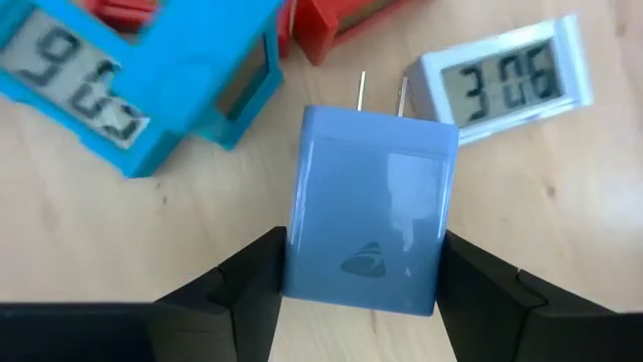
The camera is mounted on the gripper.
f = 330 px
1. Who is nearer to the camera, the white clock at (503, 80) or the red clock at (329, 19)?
Should be the red clock.
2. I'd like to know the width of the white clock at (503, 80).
I'd say 3.3 cm.
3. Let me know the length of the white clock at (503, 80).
6.3 cm.
